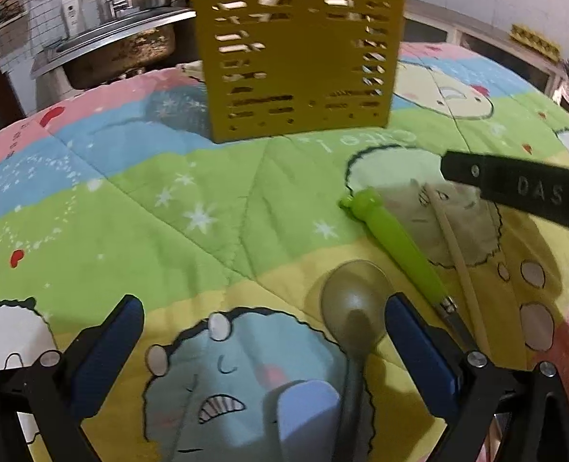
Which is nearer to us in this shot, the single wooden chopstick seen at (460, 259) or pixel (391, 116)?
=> the single wooden chopstick seen at (460, 259)
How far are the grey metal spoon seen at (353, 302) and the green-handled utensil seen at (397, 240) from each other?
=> 0.047 meters
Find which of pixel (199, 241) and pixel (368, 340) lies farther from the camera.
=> pixel (199, 241)
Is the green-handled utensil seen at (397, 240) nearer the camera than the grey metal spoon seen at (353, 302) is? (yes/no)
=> no
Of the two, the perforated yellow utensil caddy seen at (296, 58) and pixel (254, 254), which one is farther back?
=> the perforated yellow utensil caddy seen at (296, 58)
